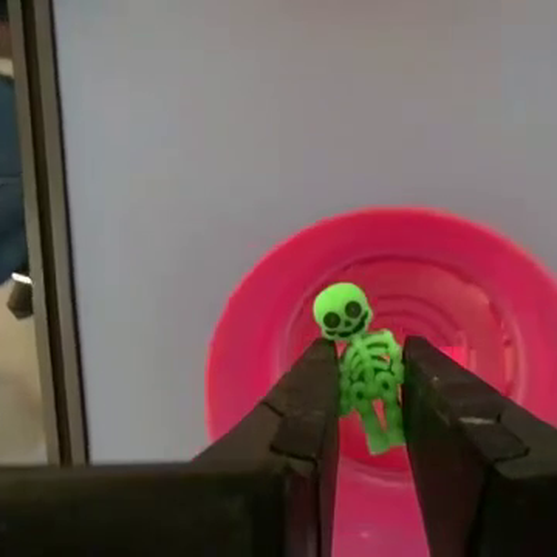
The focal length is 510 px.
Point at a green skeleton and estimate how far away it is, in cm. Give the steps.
Pixel: (370, 369)
Edges: (345, 283), (389, 447)
Apparent span = sqrt((389 - 345)^2 + (447 - 283)^2) = 170 px
Physical span: about 3.5 cm
Distance = focal length * physical span / apparent span = 510 * 3.5 / 170 = 10.5 cm
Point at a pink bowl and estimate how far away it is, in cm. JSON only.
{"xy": [460, 291], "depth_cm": 18.4}
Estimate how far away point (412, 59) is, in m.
0.180
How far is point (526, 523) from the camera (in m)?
0.055
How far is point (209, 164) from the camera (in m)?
0.199
